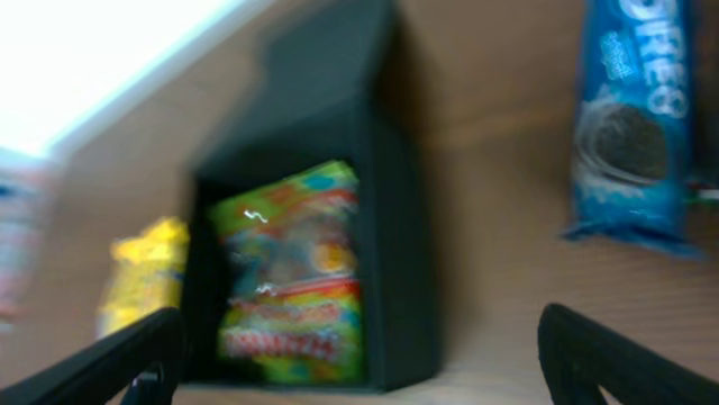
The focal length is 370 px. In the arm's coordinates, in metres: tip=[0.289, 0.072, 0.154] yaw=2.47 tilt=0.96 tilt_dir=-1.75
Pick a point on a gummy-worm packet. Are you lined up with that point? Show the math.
Gummy-worm packet: at (293, 270)
Where the gripper would land if lowered vertically: (510, 341)
Offset right in the picture ~ -0.154 m
Offset up in the picture ~ 0.055 m
Picture right, in the arm's axes = (cos(yaw), sin(yaw)) = (cos(2.47), sin(2.47)) = (-0.783, 0.622)
Picture up, in the arm's axes = (-sin(yaw), cos(yaw)) = (-0.622, -0.783)
Move = offset right * picture right + offset up * picture up = -0.154 * (-0.783, 0.622) + 0.055 * (-0.622, -0.783) = (0.086, -0.139) m
New position = tip + move = (0.289, 0.072) + (0.086, -0.139) = (0.375, -0.067) m
Distance to move = sqrt(0.086**2 + (-0.139)**2) = 0.163 m
Lined up (within 0.02 m)? 0.163 >= 0.02, so no
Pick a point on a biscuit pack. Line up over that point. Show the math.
Biscuit pack: at (635, 125)
Where the gripper would land if lowered vertically: (510, 341)
Offset right in the picture ~ 0.085 m
Offset up in the picture ~ 0.099 m
Picture right, in the arm's axes = (cos(yaw), sin(yaw)) = (cos(2.47), sin(2.47)) = (-0.783, 0.622)
Picture up, in the arm's axes = (-sin(yaw), cos(yaw)) = (-0.622, -0.783)
Move = offset right * picture right + offset up * picture up = 0.085 * (-0.783, 0.622) + 0.099 * (-0.622, -0.783) = (-0.128, -0.025) m
New position = tip + move = (0.289, 0.072) + (-0.128, -0.025) = (0.161, 0.047) m
Distance to move = sqrt((-0.128)**2 + (-0.025)**2) = 0.130 m
Lined up already (within 0.02 m)? 0.130 >= 0.02, so no
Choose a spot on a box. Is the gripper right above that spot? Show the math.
Box: at (382, 135)
Where the gripper would land if lowered vertically: (510, 341)
Offset right in the picture ~ -0.051 m
Offset up in the picture ~ 0.133 m
Picture right, in the arm's axes = (cos(yaw), sin(yaw)) = (cos(2.47), sin(2.47)) = (-0.783, 0.622)
Picture up, in the arm's axes = (-sin(yaw), cos(yaw)) = (-0.622, -0.783)
Move = offset right * picture right + offset up * picture up = -0.051 * (-0.783, 0.622) + 0.133 * (-0.622, -0.783) = (-0.043, -0.136) m
New position = tip + move = (0.289, 0.072) + (-0.043, -0.136) = (0.246, -0.064) m
Distance to move = sqrt((-0.043)**2 + (-0.136)**2) = 0.143 m
Lined up (within 0.02 m)? 0.143 >= 0.02, so no
